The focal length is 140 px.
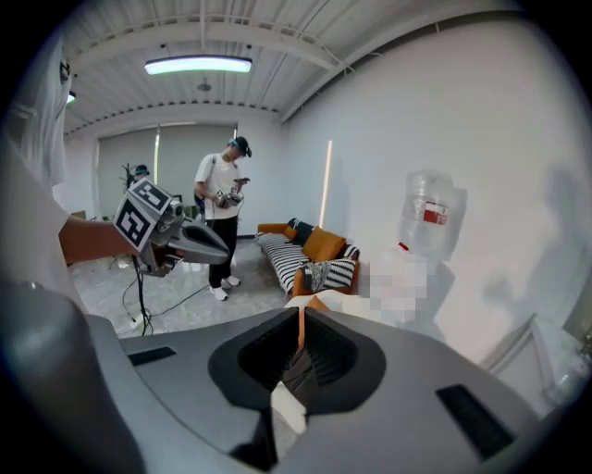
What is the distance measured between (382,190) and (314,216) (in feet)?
3.499

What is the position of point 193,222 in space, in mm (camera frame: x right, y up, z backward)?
(-201, 31, -229)

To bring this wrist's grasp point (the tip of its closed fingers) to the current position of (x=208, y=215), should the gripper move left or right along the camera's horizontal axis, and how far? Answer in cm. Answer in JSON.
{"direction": "left", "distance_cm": 88.9}

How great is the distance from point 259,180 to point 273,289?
2232mm

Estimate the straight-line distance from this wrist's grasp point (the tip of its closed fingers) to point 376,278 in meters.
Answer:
0.887

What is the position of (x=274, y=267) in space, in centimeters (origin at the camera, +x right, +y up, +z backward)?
(-27.6, -31.4, -151.7)

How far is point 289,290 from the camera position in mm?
1136

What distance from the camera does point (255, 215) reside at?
2943 millimetres

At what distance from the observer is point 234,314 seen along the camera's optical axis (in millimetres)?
1168

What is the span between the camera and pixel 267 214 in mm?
3006

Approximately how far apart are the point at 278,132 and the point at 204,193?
249.3 centimetres

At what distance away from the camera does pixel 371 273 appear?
118.3cm

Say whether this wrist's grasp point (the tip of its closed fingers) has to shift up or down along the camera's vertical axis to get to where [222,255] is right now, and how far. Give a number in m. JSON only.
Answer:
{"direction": "up", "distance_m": 0.024}

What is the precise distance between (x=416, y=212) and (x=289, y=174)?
8.077 feet

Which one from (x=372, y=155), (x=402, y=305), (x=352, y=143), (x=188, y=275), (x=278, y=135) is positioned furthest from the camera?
(x=278, y=135)

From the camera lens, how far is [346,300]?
88.9 centimetres

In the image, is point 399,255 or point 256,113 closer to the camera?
point 399,255

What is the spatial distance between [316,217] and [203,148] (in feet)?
9.016

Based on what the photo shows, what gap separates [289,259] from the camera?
1.551 meters

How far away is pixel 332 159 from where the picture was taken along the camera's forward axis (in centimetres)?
153.8

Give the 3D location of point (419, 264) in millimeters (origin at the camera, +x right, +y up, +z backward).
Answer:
(621, -132, -586)

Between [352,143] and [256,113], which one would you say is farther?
[256,113]

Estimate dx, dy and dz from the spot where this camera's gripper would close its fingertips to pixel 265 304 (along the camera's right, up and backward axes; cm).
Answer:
(-33.8, -62.4, -124.7)

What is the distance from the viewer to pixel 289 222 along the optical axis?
2594mm

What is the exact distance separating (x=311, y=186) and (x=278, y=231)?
98.7 centimetres

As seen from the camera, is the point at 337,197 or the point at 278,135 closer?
the point at 337,197

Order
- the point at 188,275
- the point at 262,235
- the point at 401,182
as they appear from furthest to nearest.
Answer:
1. the point at 262,235
2. the point at 188,275
3. the point at 401,182
